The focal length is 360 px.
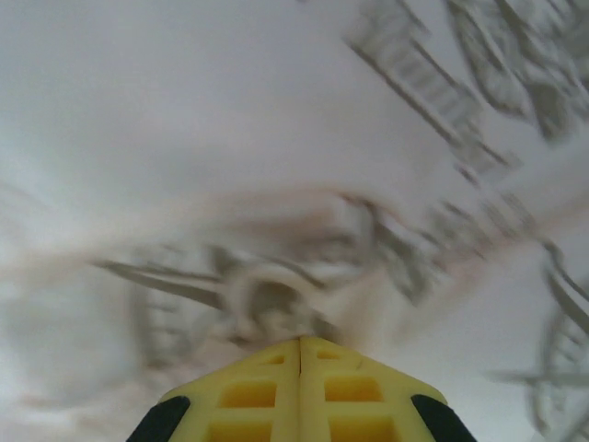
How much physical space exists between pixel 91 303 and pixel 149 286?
0.017 meters

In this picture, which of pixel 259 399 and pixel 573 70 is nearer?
pixel 259 399

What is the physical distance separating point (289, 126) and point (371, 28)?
36 millimetres

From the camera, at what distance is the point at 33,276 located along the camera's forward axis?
0.325ft

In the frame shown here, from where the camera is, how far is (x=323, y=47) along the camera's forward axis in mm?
100

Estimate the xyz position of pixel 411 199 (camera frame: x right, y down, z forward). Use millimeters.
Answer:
(33, -6, 101)

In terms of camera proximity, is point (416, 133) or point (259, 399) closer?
point (259, 399)

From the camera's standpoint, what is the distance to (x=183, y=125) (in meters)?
0.098

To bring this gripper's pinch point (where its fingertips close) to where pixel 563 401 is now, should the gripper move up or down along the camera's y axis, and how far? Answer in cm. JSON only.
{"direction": "down", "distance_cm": 2.2}

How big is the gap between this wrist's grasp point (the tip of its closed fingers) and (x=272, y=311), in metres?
0.015

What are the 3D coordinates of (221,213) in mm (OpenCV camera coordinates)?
(-21, -2, 100)

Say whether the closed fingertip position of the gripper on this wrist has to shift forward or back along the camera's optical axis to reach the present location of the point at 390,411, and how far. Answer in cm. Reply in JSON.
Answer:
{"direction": "back", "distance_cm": 3.5}

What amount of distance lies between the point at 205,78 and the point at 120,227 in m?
0.047

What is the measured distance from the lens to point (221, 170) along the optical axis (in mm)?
100

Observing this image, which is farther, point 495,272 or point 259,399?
point 495,272

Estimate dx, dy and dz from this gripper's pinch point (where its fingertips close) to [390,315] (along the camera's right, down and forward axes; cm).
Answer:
(2.7, -0.8, 1.2)

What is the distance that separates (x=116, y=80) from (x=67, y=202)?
36 mm

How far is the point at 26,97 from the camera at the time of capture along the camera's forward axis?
0.095m

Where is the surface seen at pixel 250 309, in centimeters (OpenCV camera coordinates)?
(-1.3, 2.5, 10.2)

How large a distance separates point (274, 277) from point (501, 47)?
94 millimetres

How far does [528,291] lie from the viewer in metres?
0.110

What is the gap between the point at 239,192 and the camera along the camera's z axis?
10.0cm

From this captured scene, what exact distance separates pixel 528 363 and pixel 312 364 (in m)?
0.081

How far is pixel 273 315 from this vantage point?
103mm

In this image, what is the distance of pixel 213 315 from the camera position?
102 millimetres
